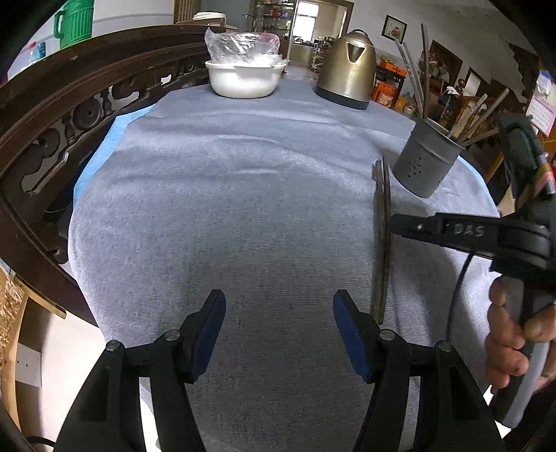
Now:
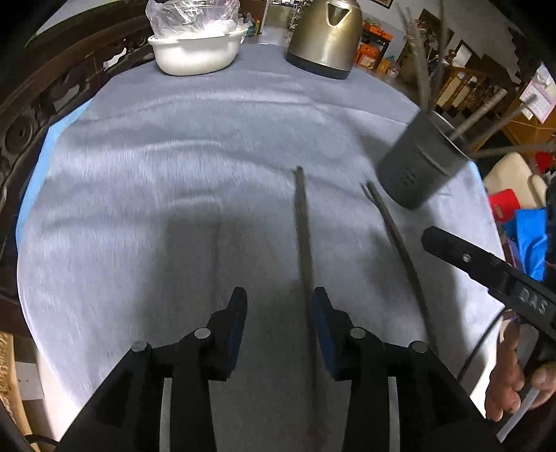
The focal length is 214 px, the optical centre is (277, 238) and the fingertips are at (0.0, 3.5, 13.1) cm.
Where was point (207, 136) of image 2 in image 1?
[263, 136]
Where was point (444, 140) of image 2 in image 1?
[440, 136]
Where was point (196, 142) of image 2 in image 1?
[256, 138]
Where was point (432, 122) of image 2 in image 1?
[429, 125]
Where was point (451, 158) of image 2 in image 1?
[446, 148]
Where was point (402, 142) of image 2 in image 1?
[408, 144]
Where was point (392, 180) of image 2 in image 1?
[404, 175]
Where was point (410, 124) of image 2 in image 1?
[413, 130]
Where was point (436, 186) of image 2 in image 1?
[439, 175]
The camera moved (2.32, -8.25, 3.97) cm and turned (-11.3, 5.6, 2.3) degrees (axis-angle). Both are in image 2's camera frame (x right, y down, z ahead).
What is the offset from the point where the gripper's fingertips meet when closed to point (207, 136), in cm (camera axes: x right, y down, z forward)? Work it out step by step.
Match in image 1: (263, 136)
Lens distortion: large, but it mostly cancels out here
Corrected for the turn = (263, 136) rotated by (11.3, -5.6, -2.3) degrees = (233, 77)
Parallax in y = 77 - 136 = -59 px
Pixels from centre = 77 - 238 = -161 px
Depth = (focal length × move down - pixels from centre × move ahead) / parallax = (214 × (-8.25) - (-161) × 3.97) / (-59) = (-1765.5 - (-639.17)) / (-59) = -1126.33 / (-59) = 19.1 cm
Right of the camera ≈ -7.2 cm
Down from the camera ≈ -10.4 cm
Offset = (right, down, depth) - fingertips = (-7.2, -10.4, 19.1) - (0.0, 3.5, 13.1) = (-7.2, -13.9, 6.0) cm
Would the fingertips close on that exact spot? no
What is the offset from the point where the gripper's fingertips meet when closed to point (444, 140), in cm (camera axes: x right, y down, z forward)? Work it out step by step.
Match in image 1: (440, 136)
Lens distortion: too large to triangulate
Depth by eye ≈ 13.0 cm
Right of the camera ≈ 14.7 cm
Down from the camera ≈ -8.6 cm
Offset = (right, down, depth) - fingertips = (14.7, -8.6, 13.0) - (0.0, 3.5, 13.1) = (14.7, -12.1, -0.1) cm
Would the fingertips close on that exact spot? no
